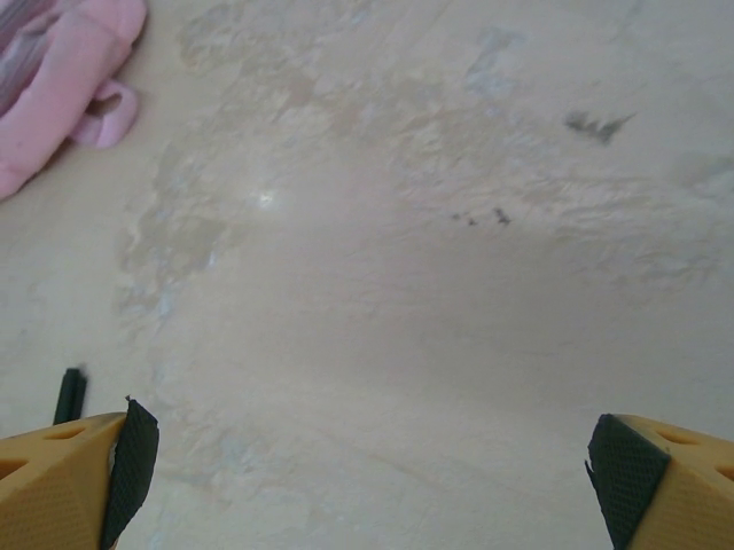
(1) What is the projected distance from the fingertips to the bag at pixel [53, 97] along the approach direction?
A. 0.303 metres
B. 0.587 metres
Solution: A.
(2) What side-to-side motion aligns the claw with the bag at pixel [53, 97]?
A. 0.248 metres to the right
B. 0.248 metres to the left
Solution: B.
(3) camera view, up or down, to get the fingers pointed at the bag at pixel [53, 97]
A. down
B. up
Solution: B.
